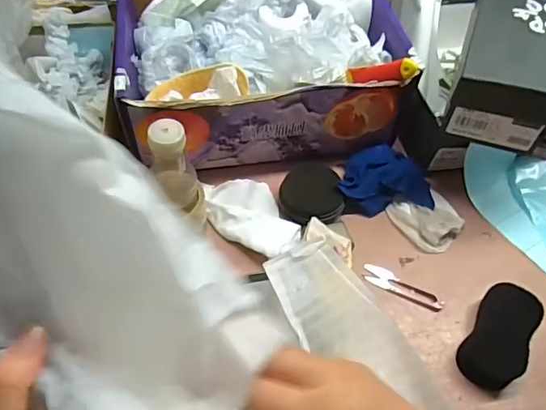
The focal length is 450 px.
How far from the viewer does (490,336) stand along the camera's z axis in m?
0.541

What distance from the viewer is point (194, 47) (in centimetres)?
71.9

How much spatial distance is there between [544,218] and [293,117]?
1.235ft

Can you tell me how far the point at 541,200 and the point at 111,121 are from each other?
61.3cm

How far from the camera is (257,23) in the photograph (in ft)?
2.287

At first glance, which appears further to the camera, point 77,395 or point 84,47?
point 84,47

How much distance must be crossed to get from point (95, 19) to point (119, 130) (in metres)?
0.236

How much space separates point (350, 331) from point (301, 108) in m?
0.325

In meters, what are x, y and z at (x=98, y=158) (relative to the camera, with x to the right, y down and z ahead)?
(-0.077, -0.020, 0.197)

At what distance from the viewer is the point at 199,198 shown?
1.876ft

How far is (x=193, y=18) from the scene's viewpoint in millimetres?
725

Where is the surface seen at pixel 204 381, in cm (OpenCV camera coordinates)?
(-3.2, 8.3, 20.6)

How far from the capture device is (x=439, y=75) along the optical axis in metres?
0.813

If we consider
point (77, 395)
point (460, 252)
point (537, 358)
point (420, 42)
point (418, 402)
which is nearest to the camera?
point (77, 395)

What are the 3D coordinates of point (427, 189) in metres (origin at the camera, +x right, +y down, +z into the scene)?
(0.218, -0.020, 0.674)

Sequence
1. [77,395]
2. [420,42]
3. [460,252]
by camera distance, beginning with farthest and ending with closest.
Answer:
[420,42], [460,252], [77,395]

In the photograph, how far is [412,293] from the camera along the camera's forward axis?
590 millimetres

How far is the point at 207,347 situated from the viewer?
0.677ft

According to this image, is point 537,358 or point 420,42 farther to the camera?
point 420,42

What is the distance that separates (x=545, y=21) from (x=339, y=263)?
41.1 centimetres

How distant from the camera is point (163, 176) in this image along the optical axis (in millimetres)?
545

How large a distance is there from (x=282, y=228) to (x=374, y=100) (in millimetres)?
220
